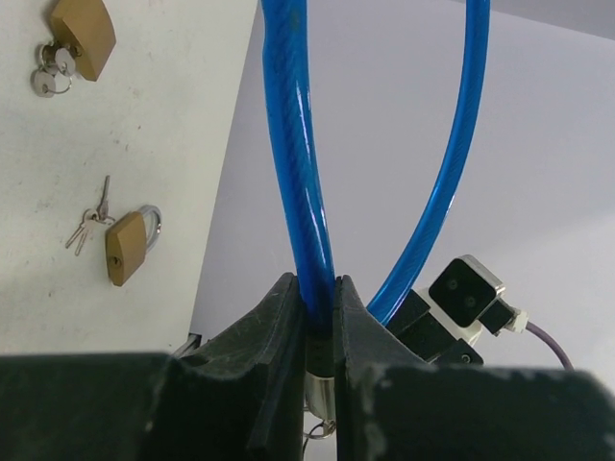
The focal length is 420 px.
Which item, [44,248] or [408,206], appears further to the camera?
[408,206]

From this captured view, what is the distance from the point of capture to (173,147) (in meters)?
0.538

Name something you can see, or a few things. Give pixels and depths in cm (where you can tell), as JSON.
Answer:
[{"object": "brass padlock", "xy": [125, 248], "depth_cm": 43.9}, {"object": "blue cable", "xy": [298, 144]}]

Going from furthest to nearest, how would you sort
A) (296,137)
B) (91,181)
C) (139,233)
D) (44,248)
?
(139,233)
(91,181)
(44,248)
(296,137)

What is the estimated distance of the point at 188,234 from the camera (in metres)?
0.666

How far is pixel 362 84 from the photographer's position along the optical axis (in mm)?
792

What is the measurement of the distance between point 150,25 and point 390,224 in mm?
530

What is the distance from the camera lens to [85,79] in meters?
0.346

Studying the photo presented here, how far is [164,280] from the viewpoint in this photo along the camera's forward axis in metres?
0.607

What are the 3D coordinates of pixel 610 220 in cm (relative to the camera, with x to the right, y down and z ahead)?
(61.3, -2.1, 79.6)

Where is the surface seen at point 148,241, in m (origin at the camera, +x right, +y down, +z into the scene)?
(-0.191, 0.013, 0.513)

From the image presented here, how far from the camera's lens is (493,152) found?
0.791m

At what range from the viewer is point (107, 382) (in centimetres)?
3.4

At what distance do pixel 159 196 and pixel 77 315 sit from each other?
0.583 ft

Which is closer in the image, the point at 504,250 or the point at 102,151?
the point at 102,151

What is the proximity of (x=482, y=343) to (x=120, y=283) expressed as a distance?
712 mm

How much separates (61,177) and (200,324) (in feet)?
1.765

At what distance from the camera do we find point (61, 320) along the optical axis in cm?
38.8
